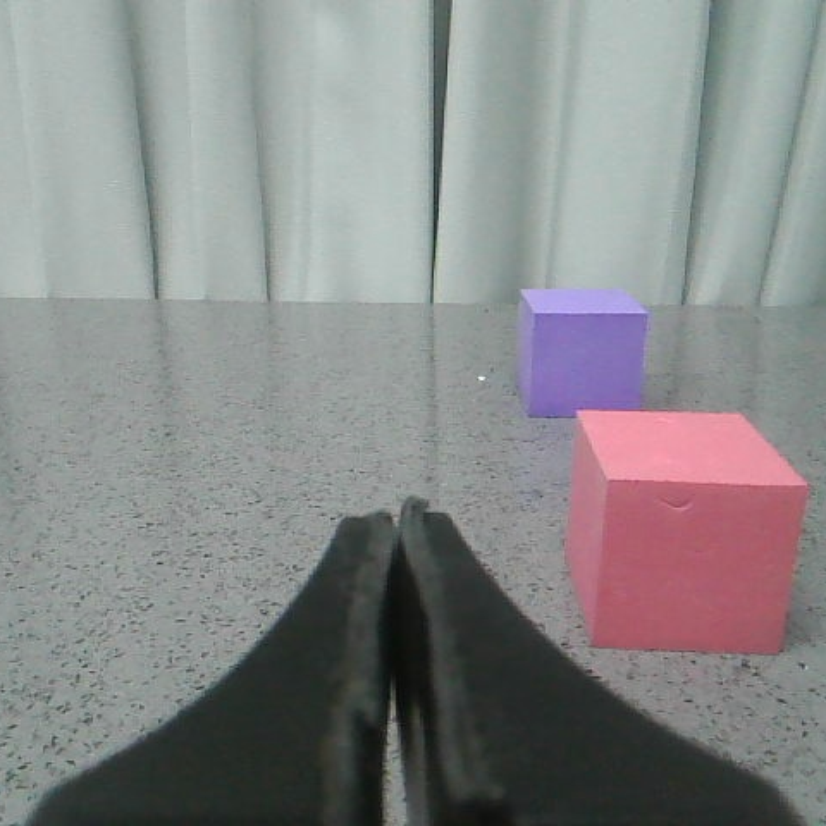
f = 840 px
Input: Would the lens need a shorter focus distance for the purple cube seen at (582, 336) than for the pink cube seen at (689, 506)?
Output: no
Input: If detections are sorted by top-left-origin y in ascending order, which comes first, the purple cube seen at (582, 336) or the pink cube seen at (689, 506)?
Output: the purple cube
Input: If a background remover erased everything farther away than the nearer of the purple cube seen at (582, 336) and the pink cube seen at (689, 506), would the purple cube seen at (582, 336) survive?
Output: no
